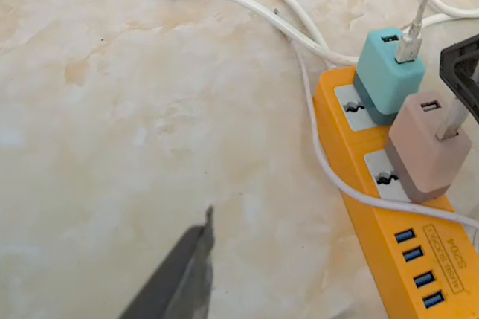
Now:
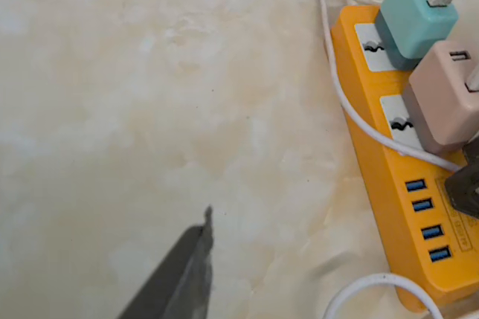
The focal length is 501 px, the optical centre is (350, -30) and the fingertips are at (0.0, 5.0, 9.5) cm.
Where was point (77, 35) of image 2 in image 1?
[73, 138]
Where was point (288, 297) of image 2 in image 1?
out of view
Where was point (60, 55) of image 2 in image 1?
[58, 160]
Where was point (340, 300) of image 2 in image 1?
out of view
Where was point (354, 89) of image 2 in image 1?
[338, 152]
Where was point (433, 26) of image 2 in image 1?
[403, 81]
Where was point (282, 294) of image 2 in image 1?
out of view
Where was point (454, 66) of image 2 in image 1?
[424, 117]
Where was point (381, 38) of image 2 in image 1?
[360, 97]
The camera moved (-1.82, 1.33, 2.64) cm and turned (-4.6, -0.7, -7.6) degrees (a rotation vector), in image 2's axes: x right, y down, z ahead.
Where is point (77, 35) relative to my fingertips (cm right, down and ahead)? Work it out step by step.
Match in image 1: (73, 138)
Lens distortion: small, but non-square pixels can throw off triangulation
Depth by eye ≈ 28.1 cm
Right of the camera ≈ -15.3 cm
Down from the camera ≈ 3.4 cm
Offset = (right, down, depth) - fingertips = (-15.3, 3.4, 28.1) - (0.0, 5.0, 9.5) = (-15.3, -1.6, 18.6) cm
Between the fingers? no
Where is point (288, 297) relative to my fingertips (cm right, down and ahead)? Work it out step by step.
Match in image 1: out of view, so can't triangulate
Depth by eye ≈ 23.2 cm
Right of the camera ≈ -2.8 cm
Down from the camera ≈ 14.2 cm
Offset = (right, down, depth) - fingertips = (-2.8, 14.2, 23.2) - (0.0, 5.0, 9.5) = (-2.8, 9.2, 13.7) cm
Between the fingers? no
